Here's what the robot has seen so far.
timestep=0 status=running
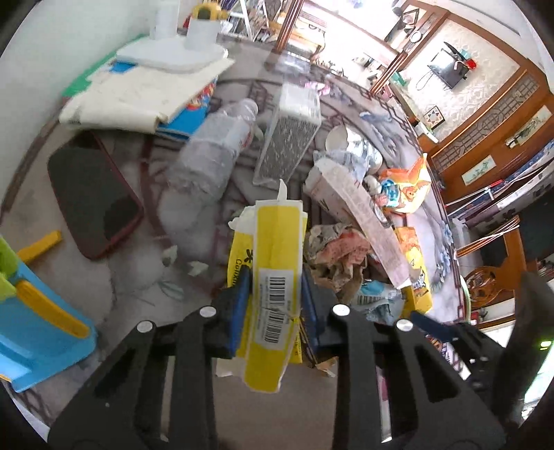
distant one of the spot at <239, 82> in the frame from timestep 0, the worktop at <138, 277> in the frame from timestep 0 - the spot at <239, 82> in the frame from timestep 0
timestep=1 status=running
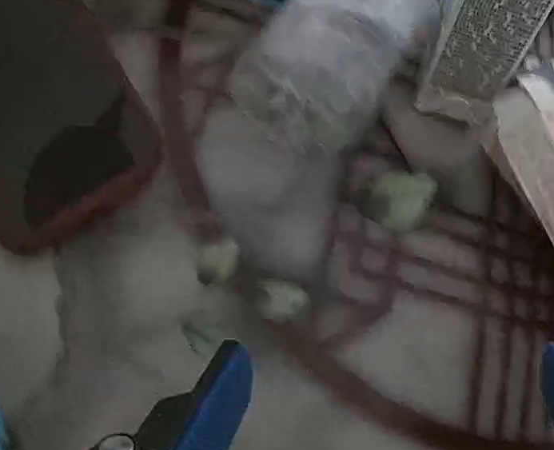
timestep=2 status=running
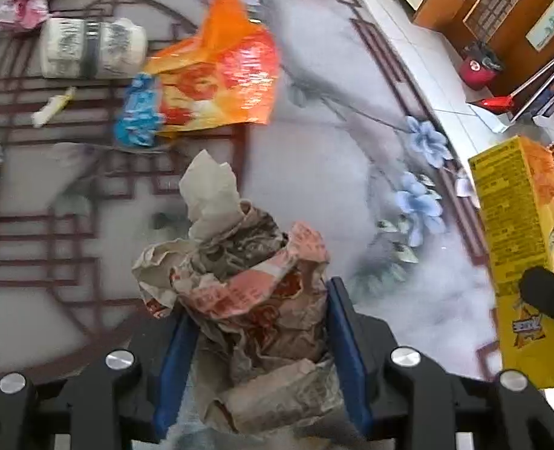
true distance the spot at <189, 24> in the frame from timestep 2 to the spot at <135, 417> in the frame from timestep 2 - 37.6 cm
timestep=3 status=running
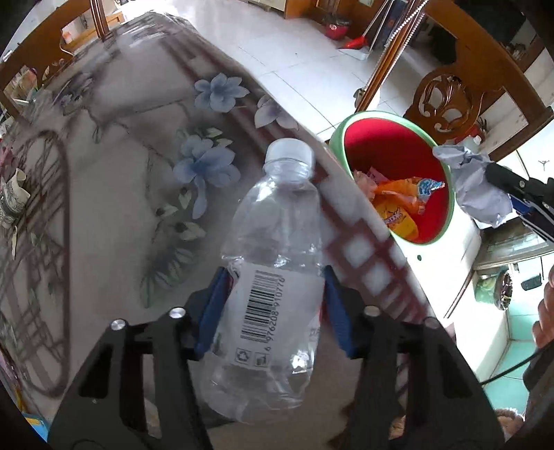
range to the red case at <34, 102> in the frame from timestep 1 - 19.6 cm
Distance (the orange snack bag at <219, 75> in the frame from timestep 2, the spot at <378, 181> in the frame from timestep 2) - 16.1 cm
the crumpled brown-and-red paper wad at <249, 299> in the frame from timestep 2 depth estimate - 9.6 cm
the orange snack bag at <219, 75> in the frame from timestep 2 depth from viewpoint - 24.2 cm
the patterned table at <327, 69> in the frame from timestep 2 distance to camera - 36.8 cm
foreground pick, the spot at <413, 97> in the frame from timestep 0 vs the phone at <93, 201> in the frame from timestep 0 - the phone at <93, 201> in the frame from timestep 0
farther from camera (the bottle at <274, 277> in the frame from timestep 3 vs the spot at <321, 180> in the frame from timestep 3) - the spot at <321, 180> in the frame from timestep 3
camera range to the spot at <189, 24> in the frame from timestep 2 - 34.0 cm
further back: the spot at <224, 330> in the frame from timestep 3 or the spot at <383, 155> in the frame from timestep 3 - the spot at <383, 155> in the frame from timestep 3
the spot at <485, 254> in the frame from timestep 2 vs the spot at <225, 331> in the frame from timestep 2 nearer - the spot at <225, 331> in the frame from timestep 2
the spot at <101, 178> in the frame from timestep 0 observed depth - 17.1 cm
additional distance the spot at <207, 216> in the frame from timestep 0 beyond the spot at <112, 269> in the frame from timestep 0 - 6.0 cm
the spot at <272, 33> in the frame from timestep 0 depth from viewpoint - 118.8 cm
